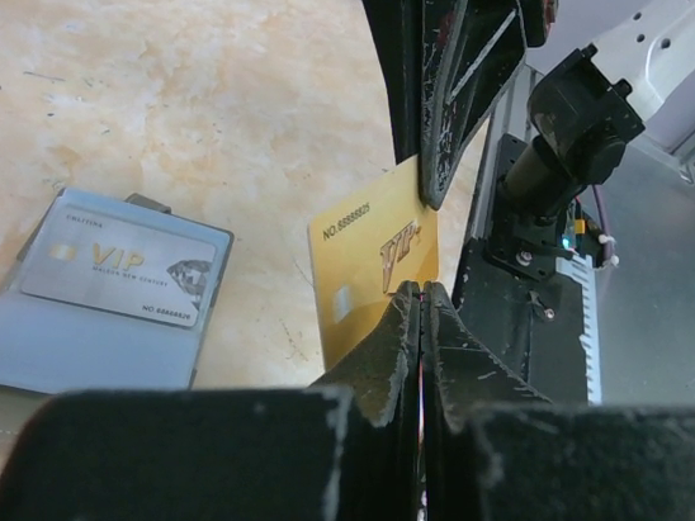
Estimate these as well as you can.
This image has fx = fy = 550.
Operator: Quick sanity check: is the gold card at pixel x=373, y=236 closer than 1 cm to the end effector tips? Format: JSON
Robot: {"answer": false}
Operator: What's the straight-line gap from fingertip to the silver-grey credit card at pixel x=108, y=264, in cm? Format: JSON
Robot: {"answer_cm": 22.8}
